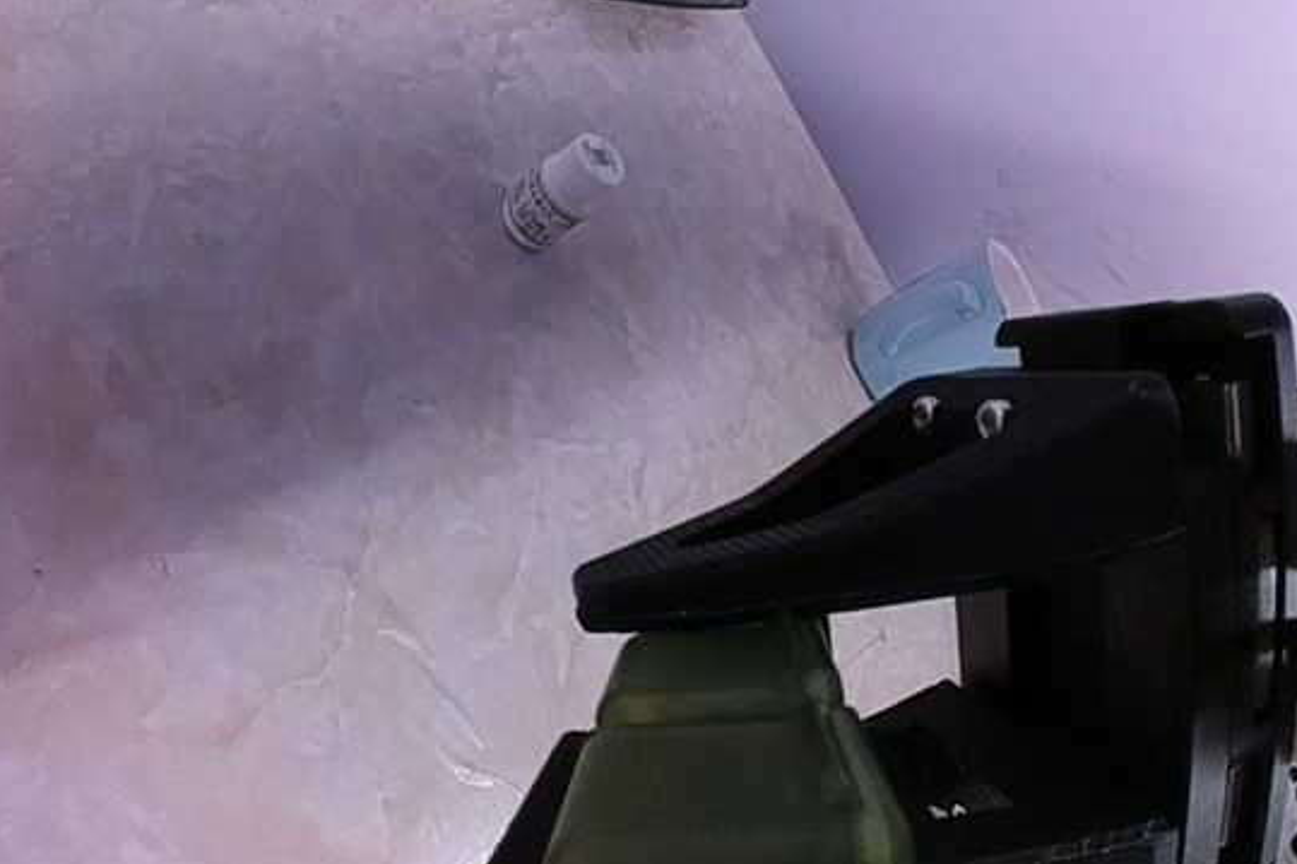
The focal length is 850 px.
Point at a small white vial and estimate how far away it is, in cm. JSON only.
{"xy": [547, 203], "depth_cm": 33.7}
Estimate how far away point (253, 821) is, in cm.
18.0
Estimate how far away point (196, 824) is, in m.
0.17
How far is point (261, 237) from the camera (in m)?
0.26
